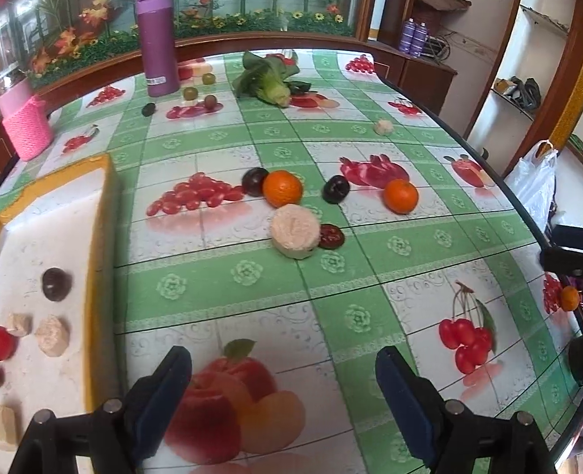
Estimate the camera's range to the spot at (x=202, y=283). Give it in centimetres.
About 18.9 cm.
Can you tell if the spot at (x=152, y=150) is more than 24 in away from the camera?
No
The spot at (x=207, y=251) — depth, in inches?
The camera is 8.2 in from the spot at (x=207, y=251).
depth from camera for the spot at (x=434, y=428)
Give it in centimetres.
About 5.6 cm from the camera.
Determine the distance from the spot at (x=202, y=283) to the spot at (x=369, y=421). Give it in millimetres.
That's roughly 149 mm.
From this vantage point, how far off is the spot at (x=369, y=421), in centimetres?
I'd estimate 13.8 cm.
